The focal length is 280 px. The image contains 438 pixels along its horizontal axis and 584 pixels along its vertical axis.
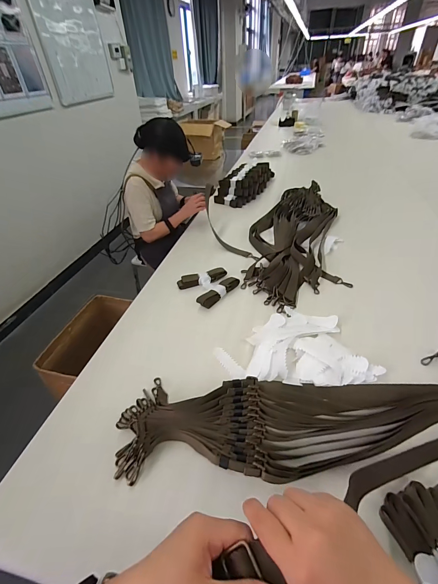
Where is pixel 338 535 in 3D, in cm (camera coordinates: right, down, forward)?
(9.2, 18.8, 21.6)

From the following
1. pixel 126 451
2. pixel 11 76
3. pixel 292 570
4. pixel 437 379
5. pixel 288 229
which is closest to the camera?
pixel 292 570

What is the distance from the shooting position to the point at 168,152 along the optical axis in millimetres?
1286

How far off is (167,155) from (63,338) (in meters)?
0.920

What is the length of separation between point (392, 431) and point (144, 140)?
139.4 centimetres

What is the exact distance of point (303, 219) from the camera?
4.600 feet

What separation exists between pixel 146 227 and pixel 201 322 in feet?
2.126

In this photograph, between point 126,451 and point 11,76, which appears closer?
point 126,451

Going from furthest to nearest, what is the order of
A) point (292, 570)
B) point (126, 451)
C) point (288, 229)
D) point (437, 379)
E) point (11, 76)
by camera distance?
point (11, 76)
point (288, 229)
point (437, 379)
point (126, 451)
point (292, 570)

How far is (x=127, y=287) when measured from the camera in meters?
2.247

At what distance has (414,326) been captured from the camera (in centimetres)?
87.0

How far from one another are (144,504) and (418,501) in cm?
50.8

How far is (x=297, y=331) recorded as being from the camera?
881mm

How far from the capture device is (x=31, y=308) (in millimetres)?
2160

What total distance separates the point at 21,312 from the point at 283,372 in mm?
2163

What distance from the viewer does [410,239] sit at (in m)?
1.289

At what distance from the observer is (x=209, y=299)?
99.8 cm

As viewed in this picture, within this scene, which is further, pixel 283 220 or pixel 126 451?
pixel 283 220

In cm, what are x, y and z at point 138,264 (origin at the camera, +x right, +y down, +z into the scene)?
(-49.0, -16.6, 169.6)

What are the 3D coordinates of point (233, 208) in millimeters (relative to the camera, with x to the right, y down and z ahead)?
(88, -504, 1685)

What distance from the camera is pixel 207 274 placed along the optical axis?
1.095 meters

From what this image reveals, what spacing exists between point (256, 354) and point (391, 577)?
0.607 m

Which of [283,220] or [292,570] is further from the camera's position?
[283,220]
